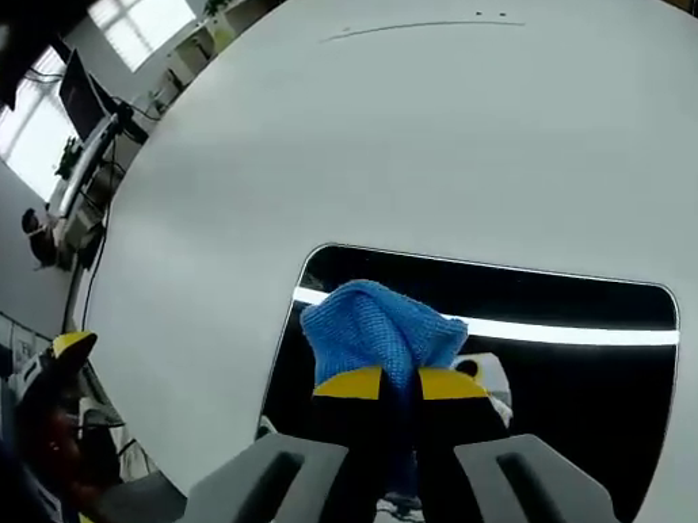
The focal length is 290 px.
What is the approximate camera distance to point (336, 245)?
0.176 m

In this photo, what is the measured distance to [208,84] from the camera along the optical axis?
0.477 meters

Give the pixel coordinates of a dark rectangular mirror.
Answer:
(572, 380)

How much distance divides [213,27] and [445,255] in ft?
14.479

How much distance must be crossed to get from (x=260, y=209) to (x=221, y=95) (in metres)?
0.310

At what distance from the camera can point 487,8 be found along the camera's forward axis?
0.803 ft

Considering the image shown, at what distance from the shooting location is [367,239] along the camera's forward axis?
172mm

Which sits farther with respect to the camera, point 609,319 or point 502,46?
point 502,46

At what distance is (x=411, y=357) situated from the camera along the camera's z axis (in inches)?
4.09

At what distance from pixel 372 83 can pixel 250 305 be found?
0.741ft

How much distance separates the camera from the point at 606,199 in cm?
12.1

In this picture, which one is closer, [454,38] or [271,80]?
[454,38]

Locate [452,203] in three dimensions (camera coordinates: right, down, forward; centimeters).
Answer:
(6.2, -3.4, 16.1)

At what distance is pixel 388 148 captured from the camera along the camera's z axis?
19.6 centimetres

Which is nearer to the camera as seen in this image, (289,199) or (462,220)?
(462,220)

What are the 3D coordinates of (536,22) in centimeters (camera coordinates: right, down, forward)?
(23.1, -30.9, 20.7)

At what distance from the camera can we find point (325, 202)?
0.645ft

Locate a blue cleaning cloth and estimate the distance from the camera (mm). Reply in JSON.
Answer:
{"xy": [374, 329], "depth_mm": 108}

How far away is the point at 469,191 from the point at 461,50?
0.190 metres
